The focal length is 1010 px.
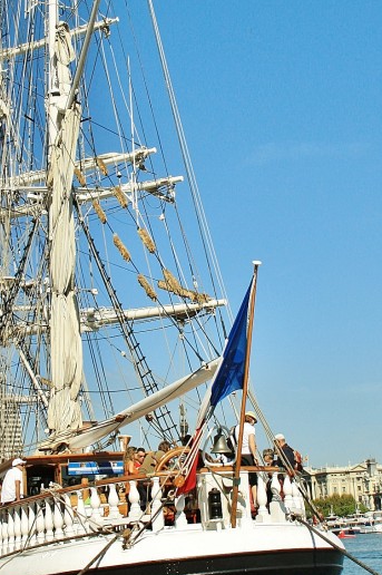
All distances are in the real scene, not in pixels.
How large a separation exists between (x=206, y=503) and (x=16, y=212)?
2262cm

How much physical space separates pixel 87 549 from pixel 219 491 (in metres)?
2.00

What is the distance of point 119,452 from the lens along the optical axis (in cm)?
1818

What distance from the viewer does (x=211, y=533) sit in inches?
553

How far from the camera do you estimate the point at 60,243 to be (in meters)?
23.1

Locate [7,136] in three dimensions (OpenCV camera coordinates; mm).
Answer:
(-5556, -4552, 30259)

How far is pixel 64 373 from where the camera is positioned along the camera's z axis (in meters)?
21.6

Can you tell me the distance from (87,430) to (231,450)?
3.84 metres

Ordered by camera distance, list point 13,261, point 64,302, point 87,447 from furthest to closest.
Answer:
point 13,261, point 64,302, point 87,447

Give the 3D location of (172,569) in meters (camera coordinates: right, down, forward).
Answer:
(-0.26, 3.73, 13.88)

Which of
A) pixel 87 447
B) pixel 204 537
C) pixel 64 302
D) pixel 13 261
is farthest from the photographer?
pixel 13 261

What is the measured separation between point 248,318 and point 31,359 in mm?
19631

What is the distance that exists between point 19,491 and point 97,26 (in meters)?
13.7

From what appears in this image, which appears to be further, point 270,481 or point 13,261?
point 13,261

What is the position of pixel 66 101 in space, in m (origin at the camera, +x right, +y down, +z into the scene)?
(-3.01, -4.47, 24.12)

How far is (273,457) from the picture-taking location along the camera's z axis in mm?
16260

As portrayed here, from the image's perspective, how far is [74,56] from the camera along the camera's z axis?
26523mm

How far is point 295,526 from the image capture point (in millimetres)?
14721

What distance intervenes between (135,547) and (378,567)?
69636 millimetres

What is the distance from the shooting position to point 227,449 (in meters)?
15.8

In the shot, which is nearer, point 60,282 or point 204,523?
point 204,523

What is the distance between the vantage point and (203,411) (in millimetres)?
14426

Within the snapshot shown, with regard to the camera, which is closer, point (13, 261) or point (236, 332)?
point (236, 332)
